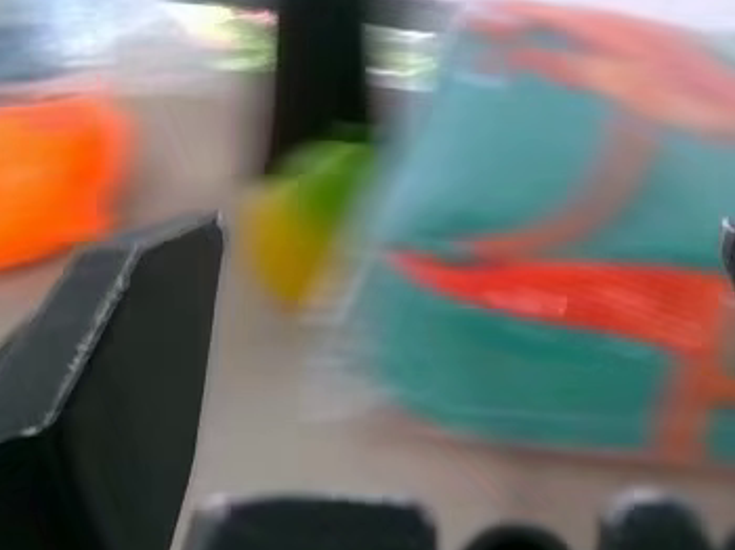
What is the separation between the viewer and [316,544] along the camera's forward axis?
5.1cm

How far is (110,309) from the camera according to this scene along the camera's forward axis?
0.070m

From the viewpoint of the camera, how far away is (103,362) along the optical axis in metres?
0.067

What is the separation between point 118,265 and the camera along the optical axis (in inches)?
2.96

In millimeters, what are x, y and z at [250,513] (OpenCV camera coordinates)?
(-7, 15, 53)

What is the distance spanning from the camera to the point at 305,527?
0.052 metres

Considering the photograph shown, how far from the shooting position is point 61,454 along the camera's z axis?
0.062 m

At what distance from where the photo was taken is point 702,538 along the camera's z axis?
5.3 cm

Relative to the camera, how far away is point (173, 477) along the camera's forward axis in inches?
3.20

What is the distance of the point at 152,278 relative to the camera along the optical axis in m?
0.078
